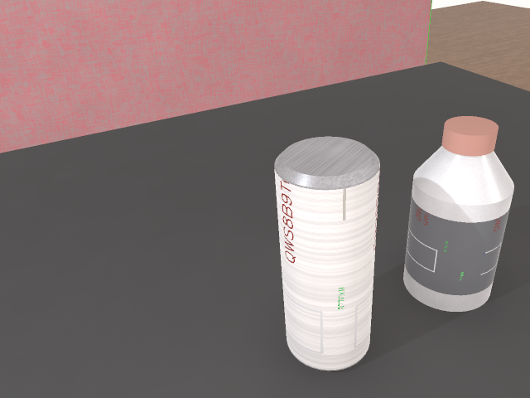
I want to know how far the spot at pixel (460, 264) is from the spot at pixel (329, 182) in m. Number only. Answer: 0.134
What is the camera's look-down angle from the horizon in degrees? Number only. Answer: 31
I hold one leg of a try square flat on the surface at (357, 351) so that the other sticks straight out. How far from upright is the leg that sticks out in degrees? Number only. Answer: 90
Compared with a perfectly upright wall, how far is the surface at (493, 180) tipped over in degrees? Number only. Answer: 35
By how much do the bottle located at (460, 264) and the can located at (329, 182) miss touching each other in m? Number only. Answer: 0.048
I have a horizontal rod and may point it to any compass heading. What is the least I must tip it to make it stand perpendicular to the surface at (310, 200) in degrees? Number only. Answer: 0
